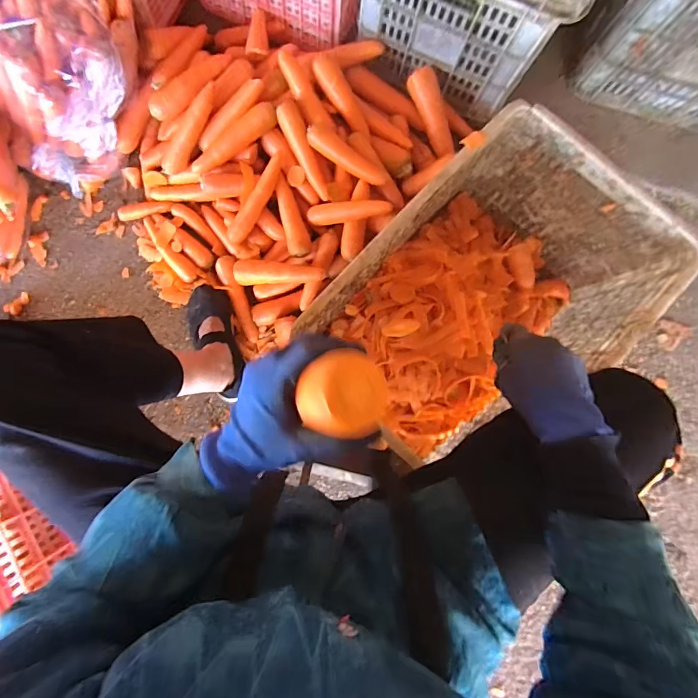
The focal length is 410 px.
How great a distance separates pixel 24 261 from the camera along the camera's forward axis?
0.839 metres

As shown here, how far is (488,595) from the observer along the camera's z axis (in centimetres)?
45.2

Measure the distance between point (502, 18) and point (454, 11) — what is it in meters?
0.083

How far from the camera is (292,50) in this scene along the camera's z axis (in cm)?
79.8

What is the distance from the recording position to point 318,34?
2.711ft

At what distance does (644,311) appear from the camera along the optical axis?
2.076 ft

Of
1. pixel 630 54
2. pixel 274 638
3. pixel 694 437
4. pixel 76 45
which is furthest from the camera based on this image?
pixel 694 437

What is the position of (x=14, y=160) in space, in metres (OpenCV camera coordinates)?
(-0.730, -0.412, 0.802)

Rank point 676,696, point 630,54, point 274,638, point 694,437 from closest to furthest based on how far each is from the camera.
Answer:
point 274,638 → point 676,696 → point 630,54 → point 694,437

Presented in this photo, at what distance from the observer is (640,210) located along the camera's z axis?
64.7 centimetres

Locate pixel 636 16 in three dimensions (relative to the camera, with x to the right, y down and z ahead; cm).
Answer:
(50.3, -59.3, 76.4)

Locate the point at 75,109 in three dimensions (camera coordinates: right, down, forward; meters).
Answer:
(-0.510, -0.446, 0.693)

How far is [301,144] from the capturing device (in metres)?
0.789

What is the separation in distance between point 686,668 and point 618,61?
0.976 m

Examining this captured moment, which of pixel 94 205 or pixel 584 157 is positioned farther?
pixel 94 205

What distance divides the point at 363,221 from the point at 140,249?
49.0cm

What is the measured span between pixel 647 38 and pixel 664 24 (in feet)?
0.102

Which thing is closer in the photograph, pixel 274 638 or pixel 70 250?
pixel 274 638

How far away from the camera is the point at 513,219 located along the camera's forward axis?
846mm

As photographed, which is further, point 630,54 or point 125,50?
point 630,54

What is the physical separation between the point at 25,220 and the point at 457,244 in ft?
3.071

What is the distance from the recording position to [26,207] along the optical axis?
820 millimetres

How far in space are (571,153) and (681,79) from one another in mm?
427
